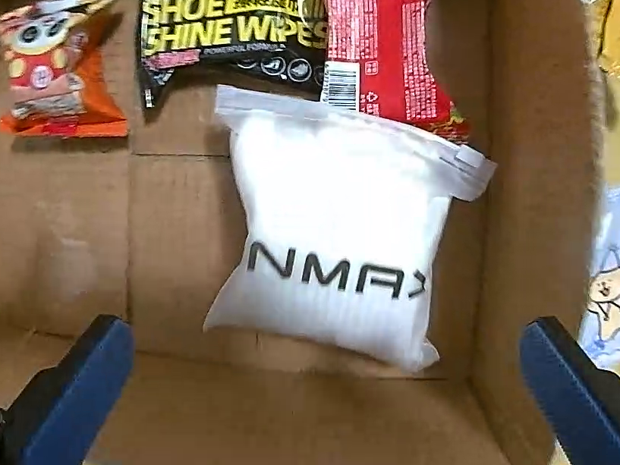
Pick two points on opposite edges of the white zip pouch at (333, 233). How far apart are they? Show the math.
Physical size ≈ 10.3 cm
Endpoints: (309, 341), (360, 114)
Size in pixels = √((360 − 309)² + (341 − 114)²) = 233 px
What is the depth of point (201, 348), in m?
0.252
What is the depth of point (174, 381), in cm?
22.1
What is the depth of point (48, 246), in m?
0.260
